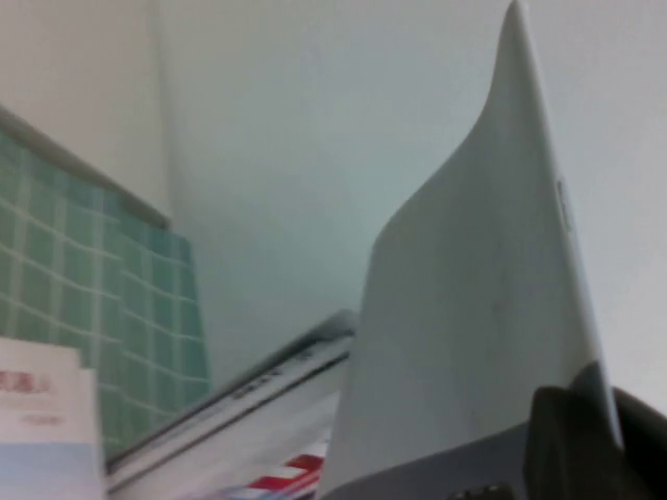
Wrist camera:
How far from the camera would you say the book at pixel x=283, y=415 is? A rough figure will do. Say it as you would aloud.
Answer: Thirty-four centimetres
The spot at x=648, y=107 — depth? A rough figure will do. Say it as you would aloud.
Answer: Fifty-two centimetres
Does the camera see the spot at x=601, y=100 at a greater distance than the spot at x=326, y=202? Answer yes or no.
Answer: No
